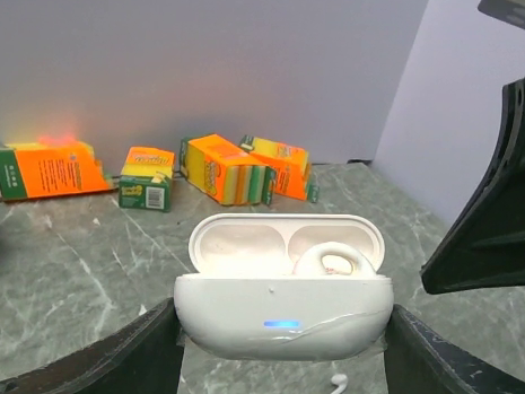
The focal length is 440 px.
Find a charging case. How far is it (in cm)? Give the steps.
Position in the image: (245, 309)
Edges: (175, 285), (392, 289)
Apparent size = √((392 − 175)² + (289 − 285)²) = 217 px
Real size ≈ 6.4 cm
Distance = focal length × real size ÷ apparent size = 440 × 6.4 ÷ 217 = 13.0 cm
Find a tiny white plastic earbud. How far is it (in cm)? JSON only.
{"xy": [338, 379], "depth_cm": 48.4}
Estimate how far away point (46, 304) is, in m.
0.488
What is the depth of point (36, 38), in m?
0.580
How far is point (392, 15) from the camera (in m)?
0.838
